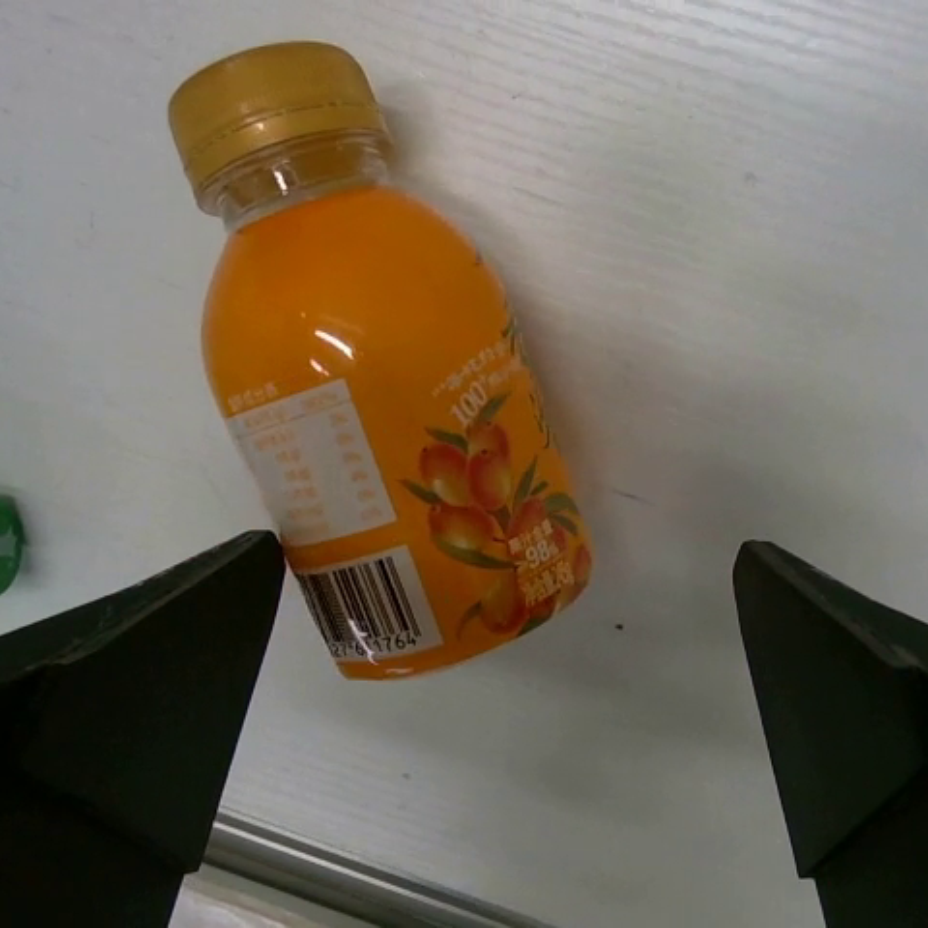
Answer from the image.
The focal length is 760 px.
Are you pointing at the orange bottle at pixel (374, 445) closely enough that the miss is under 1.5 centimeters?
nope
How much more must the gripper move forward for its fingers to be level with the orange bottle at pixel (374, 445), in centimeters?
roughly 0.8 centimeters
